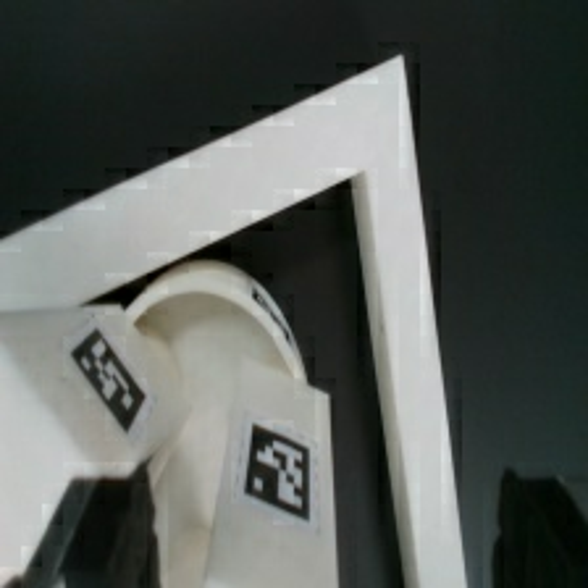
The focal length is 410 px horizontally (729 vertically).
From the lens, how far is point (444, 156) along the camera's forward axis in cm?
19.6

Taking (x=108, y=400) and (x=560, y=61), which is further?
(x=560, y=61)

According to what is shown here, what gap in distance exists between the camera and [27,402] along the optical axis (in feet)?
0.320

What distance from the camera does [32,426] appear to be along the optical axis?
97 mm

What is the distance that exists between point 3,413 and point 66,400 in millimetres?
13

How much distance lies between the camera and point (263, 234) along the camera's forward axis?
19.0 cm

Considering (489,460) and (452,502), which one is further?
(489,460)

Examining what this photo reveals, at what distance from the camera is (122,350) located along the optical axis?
0.141m

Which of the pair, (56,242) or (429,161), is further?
(429,161)

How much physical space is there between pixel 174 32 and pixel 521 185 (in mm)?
166

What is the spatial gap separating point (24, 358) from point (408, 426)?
0.441ft

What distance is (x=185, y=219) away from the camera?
0.156m

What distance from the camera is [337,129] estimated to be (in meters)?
0.160

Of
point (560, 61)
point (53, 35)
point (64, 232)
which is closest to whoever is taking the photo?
point (64, 232)

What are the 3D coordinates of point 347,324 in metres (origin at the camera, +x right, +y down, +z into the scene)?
(0.024, 0.009, 0.198)

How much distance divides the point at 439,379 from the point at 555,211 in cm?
8.5

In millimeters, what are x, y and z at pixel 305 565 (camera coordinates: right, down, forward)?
(2, 42, 113)

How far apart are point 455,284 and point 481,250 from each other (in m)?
0.016

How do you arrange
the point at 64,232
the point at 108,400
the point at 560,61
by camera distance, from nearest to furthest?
the point at 108,400 < the point at 64,232 < the point at 560,61

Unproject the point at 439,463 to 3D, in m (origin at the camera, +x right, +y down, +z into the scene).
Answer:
(0.059, 0.041, 0.175)

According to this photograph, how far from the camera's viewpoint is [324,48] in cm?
18.7

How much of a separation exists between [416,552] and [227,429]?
8.7 centimetres

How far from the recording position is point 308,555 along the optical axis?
115 millimetres
